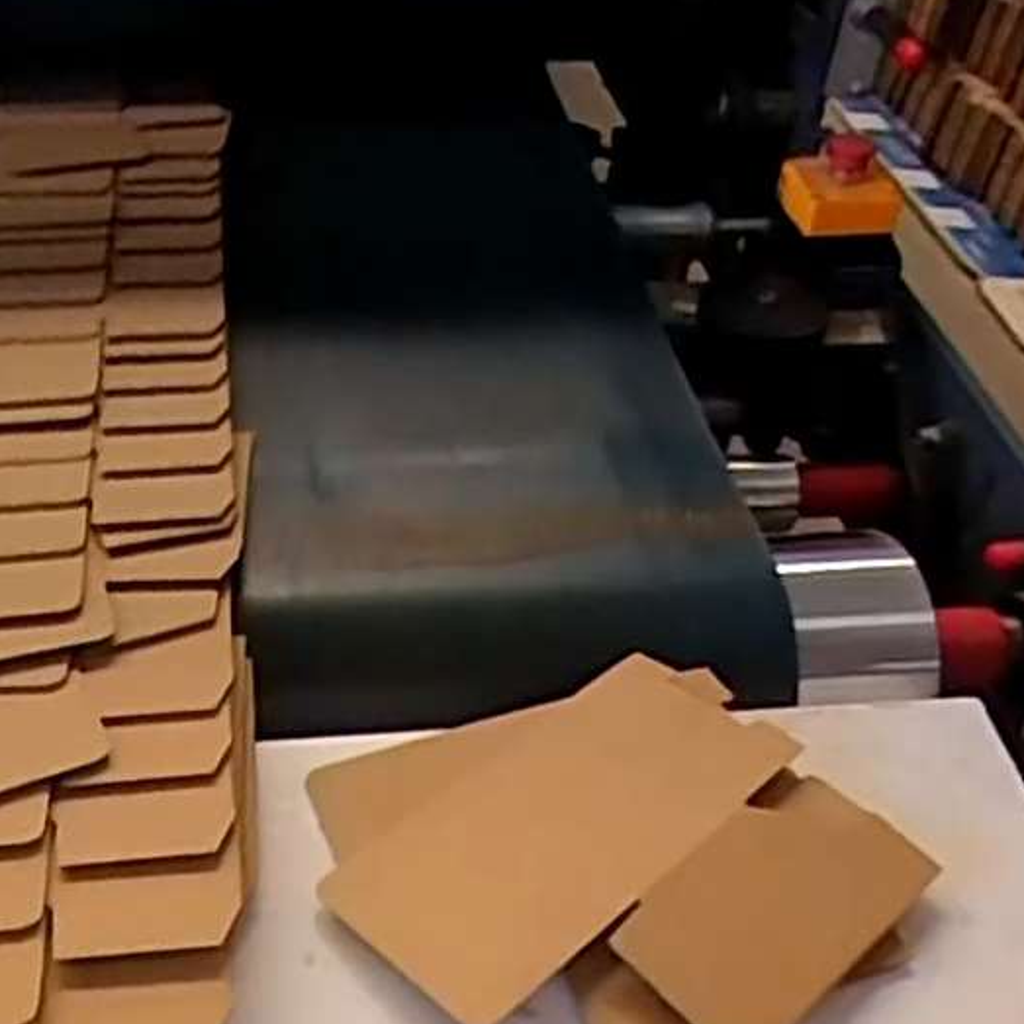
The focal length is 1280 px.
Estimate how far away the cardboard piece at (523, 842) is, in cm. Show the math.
Endpoints: (387, 962), (706, 678)
Real span ≈ 21.4 cm
Span in pixels = √((706 − 387)² + (962 − 678)²) = 427 px
Depth = focal length × real span ÷ span in pixels = 1280 × 21.4 ÷ 427 = 64.1 cm
